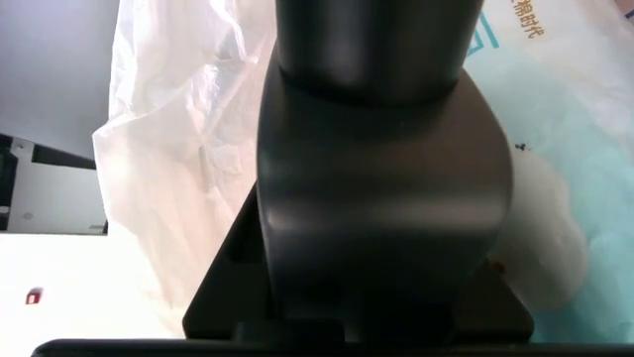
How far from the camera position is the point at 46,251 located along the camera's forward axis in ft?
8.921

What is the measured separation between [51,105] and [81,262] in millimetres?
2790

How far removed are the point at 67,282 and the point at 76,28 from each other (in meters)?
2.924

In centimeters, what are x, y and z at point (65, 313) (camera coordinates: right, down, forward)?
(-191.7, 103.3, 246.4)

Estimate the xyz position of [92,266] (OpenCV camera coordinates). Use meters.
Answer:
(-1.906, 0.746, 2.744)

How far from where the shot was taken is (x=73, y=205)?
166.32 inches

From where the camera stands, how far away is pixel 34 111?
0.580 meters

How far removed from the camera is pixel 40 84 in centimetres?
53.5

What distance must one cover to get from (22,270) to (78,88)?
9.652ft

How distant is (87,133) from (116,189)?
0.617 metres

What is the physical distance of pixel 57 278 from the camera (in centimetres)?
260.9

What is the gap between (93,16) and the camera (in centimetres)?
43.4

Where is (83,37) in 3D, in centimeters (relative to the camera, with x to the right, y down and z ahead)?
(-33.6, -20.3, 46.4)

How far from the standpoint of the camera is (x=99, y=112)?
0.591 metres

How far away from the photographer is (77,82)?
21.16 inches

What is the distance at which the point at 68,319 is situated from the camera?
2442 mm

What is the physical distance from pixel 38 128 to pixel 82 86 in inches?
5.95
